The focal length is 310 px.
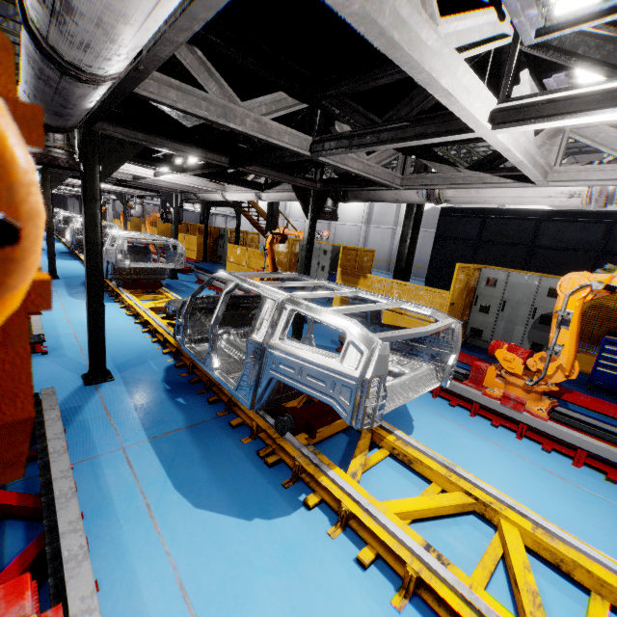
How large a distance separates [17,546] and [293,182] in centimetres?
593

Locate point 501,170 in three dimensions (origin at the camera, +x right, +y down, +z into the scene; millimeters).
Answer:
(2492, -1783, 3977)

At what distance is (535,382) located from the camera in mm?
4270

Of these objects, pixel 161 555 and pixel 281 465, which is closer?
pixel 161 555

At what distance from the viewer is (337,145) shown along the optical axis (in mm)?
3428

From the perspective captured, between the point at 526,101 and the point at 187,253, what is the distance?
2093 cm

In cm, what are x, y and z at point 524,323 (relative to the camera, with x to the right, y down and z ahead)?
(559, 39, 797)

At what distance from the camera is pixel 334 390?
2.45 m

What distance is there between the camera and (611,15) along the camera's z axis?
1670 millimetres

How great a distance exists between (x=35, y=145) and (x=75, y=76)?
2.39 m

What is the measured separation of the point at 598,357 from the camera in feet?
21.3

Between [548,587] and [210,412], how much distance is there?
12.3 ft

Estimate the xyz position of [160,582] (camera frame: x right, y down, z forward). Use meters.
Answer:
(-1.03, 1.92, 2.16)

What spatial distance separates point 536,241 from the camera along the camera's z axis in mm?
11977

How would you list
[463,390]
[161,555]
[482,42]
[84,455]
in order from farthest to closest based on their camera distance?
1. [463,390]
2. [84,455]
3. [161,555]
4. [482,42]

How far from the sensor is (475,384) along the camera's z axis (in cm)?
516

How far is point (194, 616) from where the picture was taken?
200cm

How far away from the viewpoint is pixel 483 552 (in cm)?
268

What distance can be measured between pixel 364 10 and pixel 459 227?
1459 cm

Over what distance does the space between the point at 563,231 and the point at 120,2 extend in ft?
47.4

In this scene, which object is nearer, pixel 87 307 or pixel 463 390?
pixel 87 307

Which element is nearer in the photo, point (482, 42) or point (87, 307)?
point (482, 42)

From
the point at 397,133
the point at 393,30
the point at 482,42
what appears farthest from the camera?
the point at 397,133
